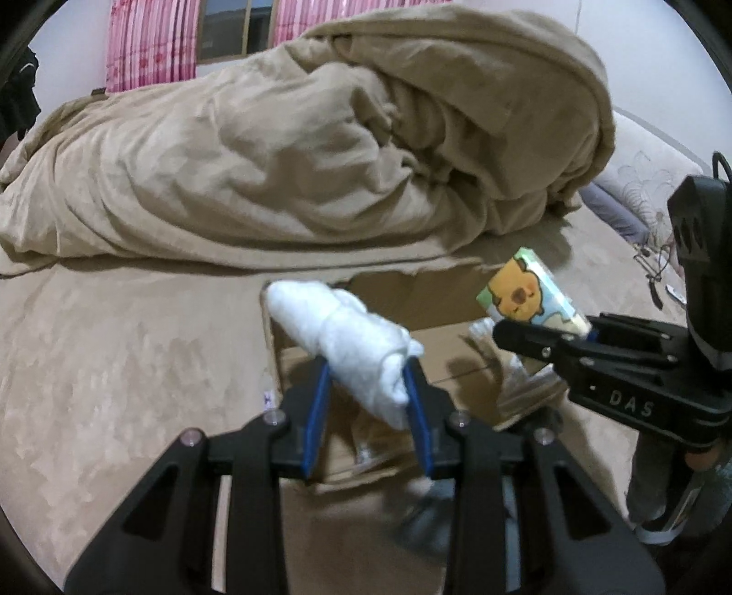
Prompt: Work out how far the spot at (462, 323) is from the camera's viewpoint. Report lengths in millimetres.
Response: 266 mm.

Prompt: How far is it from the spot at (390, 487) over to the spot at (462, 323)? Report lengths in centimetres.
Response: 17.0 cm.

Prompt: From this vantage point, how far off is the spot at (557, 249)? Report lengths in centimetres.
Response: 45.5 cm.

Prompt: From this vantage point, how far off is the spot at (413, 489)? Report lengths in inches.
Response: 6.0 in.

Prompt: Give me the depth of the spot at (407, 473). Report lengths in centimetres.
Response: 16.1 cm.

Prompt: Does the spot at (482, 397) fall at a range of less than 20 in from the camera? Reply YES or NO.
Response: YES.

